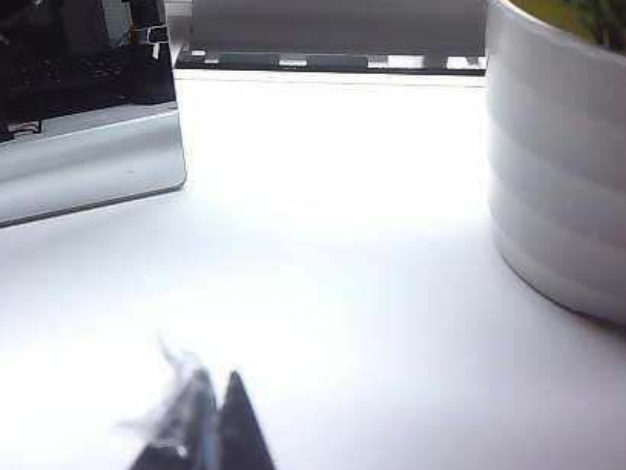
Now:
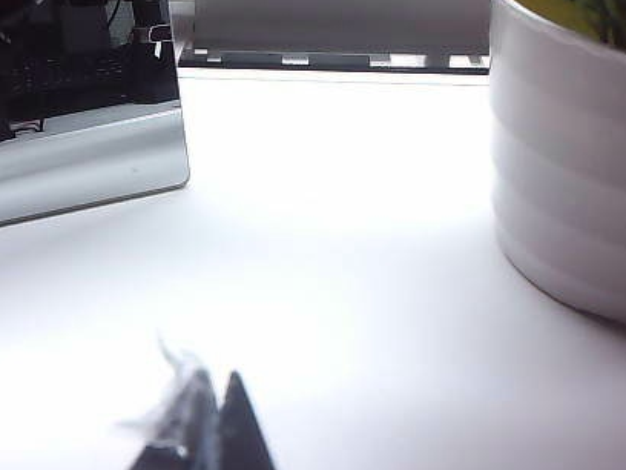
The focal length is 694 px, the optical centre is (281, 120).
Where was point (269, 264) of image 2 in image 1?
[266, 266]
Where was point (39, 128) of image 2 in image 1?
[37, 129]
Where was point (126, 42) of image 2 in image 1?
[124, 43]
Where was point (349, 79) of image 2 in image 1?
[350, 80]
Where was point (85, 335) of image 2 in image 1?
[82, 336]
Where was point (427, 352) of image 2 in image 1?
[424, 353]
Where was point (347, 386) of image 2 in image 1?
[344, 387]
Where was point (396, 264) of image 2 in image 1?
[394, 266]
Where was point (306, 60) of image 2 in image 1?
[304, 61]
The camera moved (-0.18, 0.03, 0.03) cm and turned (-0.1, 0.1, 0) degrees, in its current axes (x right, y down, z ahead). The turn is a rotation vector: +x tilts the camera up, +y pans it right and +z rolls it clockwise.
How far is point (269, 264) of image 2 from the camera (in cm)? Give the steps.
Same point in image 1: (266, 266)
Lens distortion: small
With the camera's turn undone = (266, 266) rotated by (0.1, -0.1, 0) degrees = (265, 265)
Parallax in x = 265 - 269 = -4 px, too small to triangulate
Estimated depth: about 34.3 cm
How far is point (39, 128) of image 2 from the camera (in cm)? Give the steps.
Same point in image 1: (37, 129)
Lens distortion: small
With the camera's turn undone = (37, 129) rotated by (0.1, -0.1, 0) degrees = (36, 128)
Parallax in x = 36 - 39 = -3 px, too small to triangulate
Estimated depth: about 35.6 cm
